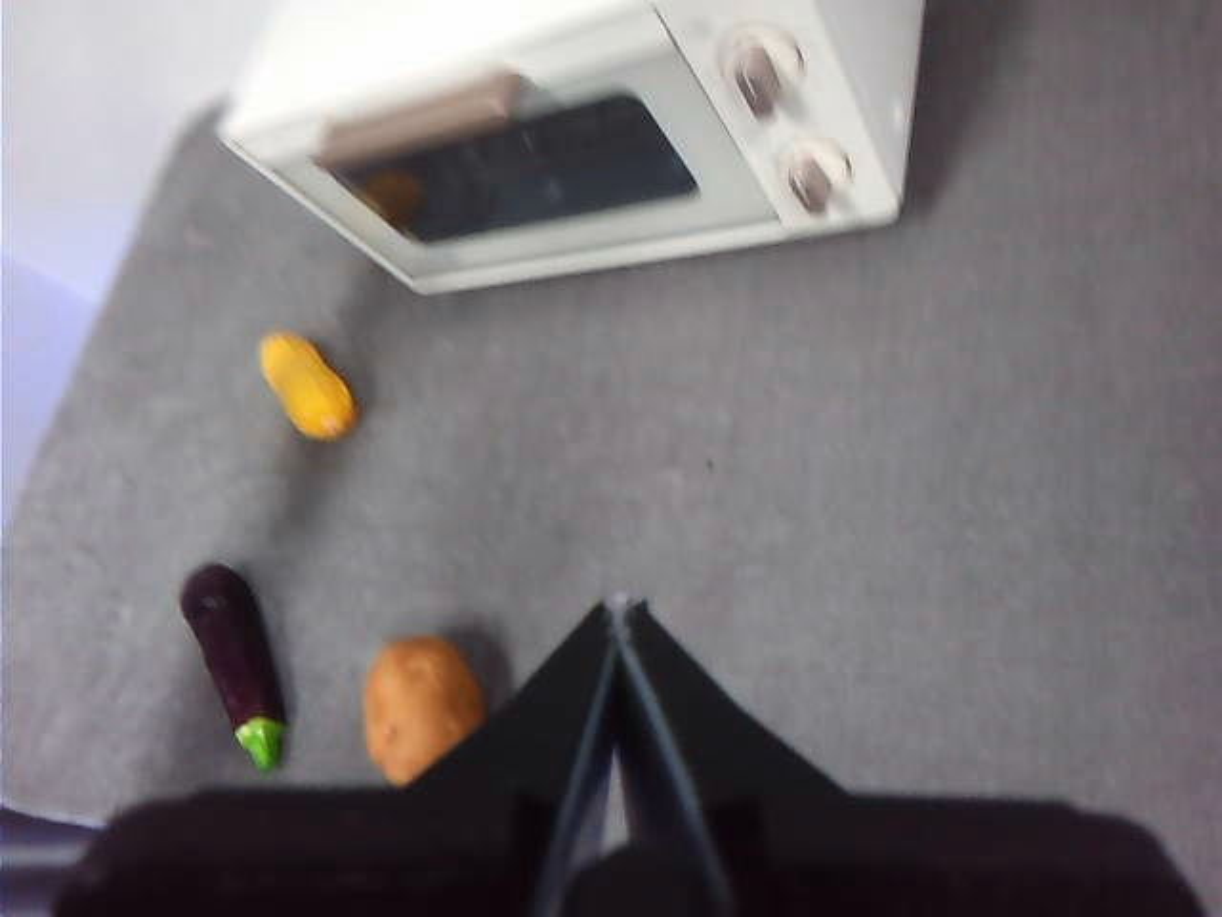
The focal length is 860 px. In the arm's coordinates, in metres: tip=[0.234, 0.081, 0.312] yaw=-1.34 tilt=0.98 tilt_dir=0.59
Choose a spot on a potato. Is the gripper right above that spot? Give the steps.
Potato: at (422, 692)
Where the gripper would land: (950, 834)
Error right in the picture ≈ -0.254 m
Error up in the picture ≈ 0.076 m
Picture right, in the arm's axes = (cos(yaw), sin(yaw)) = (cos(-1.34), sin(-1.34)) = (0.229, -0.973)
Picture up, in the arm's axes = (-sin(yaw), cos(yaw)) = (0.973, 0.229)
Move = error right · picture right + error up · picture up = -0.254 · (0.229, -0.973) + 0.076 · (0.973, 0.229) = (0.016, 0.265) m
Target = tip + move = (0.234, 0.081) + (0.016, 0.265) = (0.250, 0.346) m
Distance to move = √(0.016² + 0.265²) = 0.265 m
Lined up (within 0.02 m)? 0.265 ≥ 0.02, so no
